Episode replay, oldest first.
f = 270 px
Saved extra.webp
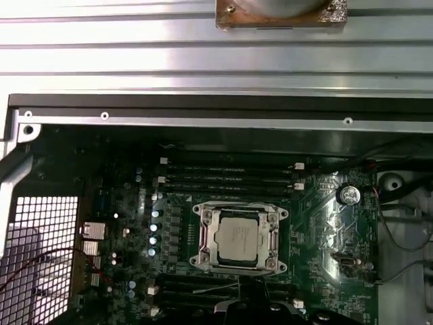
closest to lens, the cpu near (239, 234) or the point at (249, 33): The cpu near (239, 234).
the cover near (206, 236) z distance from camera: 28.6cm.
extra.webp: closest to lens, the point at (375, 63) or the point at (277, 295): The point at (277, 295).
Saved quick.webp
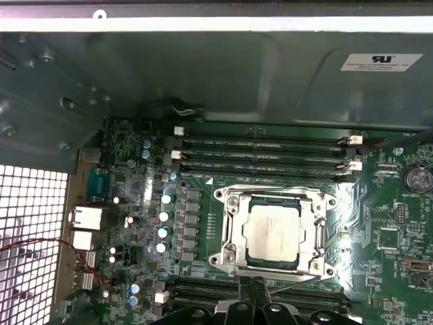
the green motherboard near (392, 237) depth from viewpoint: 21.4cm.
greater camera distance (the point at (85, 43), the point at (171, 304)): The point at (171, 304).
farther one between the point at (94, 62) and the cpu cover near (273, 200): The cpu cover near (273, 200).
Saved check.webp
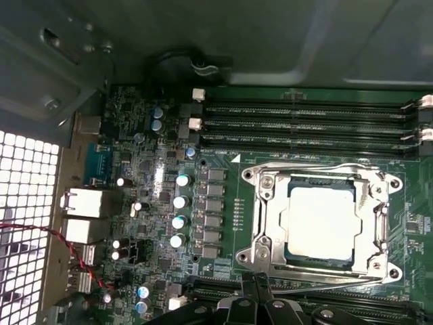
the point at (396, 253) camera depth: 16.7cm.
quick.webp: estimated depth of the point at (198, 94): 18.8cm.
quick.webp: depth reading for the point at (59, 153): 18.2cm.
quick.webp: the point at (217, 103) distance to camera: 20.2cm.
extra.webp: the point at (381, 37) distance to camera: 31.9cm.
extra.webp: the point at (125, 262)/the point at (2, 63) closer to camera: The point at (125, 262).
